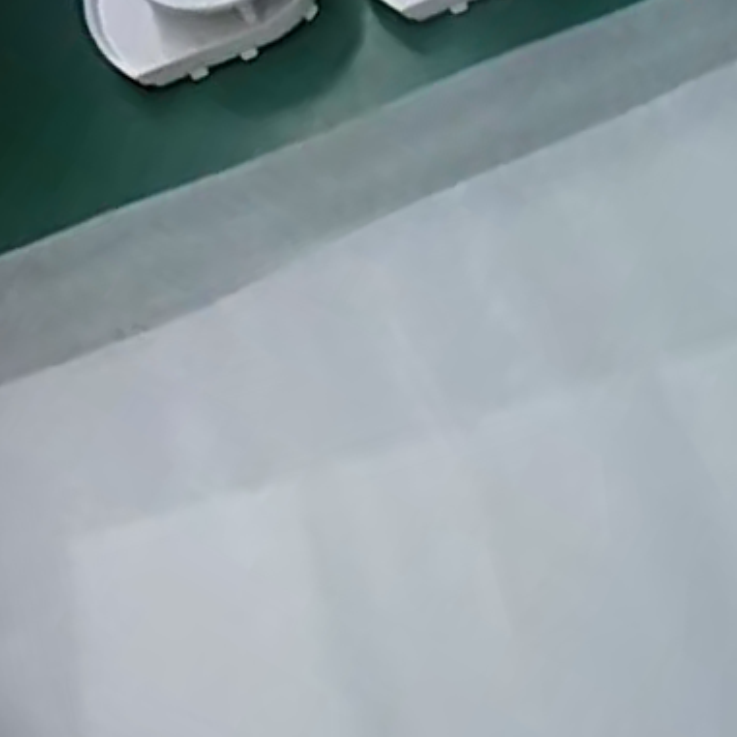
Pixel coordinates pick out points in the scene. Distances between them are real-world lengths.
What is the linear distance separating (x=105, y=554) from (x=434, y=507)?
0.092 m

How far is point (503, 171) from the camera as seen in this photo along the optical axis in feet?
1.188

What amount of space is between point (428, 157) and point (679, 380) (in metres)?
0.111

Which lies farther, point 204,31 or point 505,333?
point 204,31

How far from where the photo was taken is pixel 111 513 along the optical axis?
354 mm

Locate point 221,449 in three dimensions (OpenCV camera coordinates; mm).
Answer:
(-41, 23, 355)

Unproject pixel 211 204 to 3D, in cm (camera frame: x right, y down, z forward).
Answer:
(-5.0, -5.3, 38.8)

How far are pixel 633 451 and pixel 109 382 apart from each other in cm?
15.5

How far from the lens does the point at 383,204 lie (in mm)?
372

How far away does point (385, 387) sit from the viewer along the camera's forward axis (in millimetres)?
350

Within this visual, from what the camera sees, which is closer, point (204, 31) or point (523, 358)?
point (523, 358)

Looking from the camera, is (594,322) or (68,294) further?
(68,294)

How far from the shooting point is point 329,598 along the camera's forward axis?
33.5 centimetres

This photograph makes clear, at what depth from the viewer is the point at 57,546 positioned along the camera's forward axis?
353mm

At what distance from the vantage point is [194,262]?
0.379 meters

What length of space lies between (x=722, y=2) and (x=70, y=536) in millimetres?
257

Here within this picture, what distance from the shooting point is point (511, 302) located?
34.5cm

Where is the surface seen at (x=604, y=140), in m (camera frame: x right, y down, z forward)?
(0.071, -0.069, 0.354)

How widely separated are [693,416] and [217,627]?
0.140 m

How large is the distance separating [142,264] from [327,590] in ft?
0.392

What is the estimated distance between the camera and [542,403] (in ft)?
1.092
